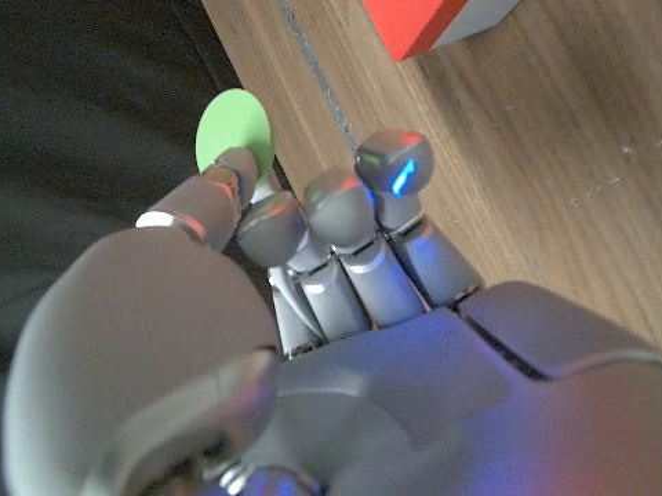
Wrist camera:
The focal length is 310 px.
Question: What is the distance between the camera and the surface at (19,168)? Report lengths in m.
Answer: Depth: 0.487m.

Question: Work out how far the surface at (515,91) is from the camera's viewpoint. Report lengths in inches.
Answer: It's about 8.2in away.

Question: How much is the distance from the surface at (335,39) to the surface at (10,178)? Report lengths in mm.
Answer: Around 568mm, point to point.

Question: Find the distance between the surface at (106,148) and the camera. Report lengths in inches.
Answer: Around 21.1in.

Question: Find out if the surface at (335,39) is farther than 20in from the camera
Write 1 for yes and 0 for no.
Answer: 0

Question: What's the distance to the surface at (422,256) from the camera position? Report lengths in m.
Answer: About 0.095m from the camera.

